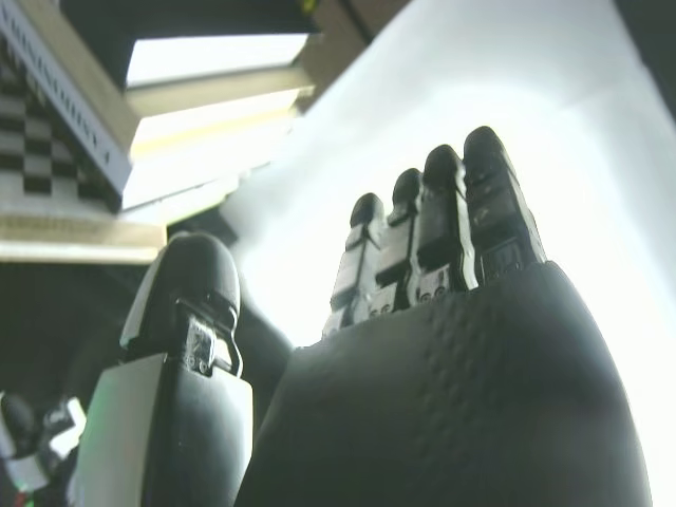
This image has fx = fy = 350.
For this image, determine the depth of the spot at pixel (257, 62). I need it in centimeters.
Approx. 25.8 cm
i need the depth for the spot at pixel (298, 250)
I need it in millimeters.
Approx. 574 mm
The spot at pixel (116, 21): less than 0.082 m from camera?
Nope
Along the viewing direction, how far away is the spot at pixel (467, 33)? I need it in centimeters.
Approx. 35.6 cm
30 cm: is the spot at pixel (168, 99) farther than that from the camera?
Nope
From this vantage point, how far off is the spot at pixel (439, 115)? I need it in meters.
Approx. 0.400 m
